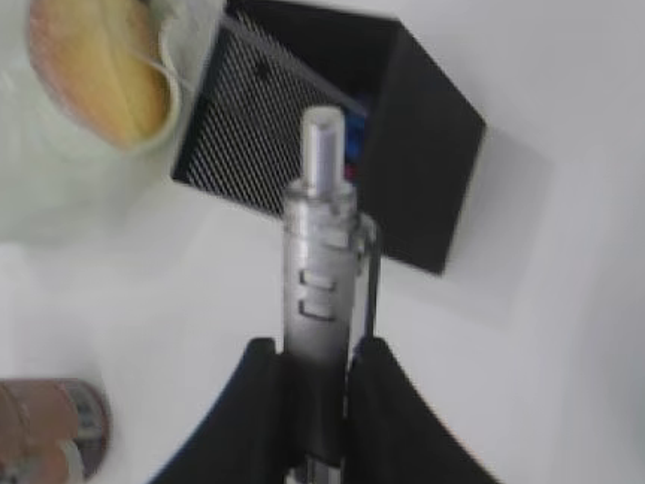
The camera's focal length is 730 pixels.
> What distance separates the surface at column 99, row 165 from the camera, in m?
approx. 0.424 m
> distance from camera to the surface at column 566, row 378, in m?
approx. 0.296 m
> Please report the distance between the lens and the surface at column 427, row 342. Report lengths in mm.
approx. 323 mm
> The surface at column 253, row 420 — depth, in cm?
approx. 9.1 cm
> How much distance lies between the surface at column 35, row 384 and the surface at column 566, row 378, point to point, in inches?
approx. 9.9 in
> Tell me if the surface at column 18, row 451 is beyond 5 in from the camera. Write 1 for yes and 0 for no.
1
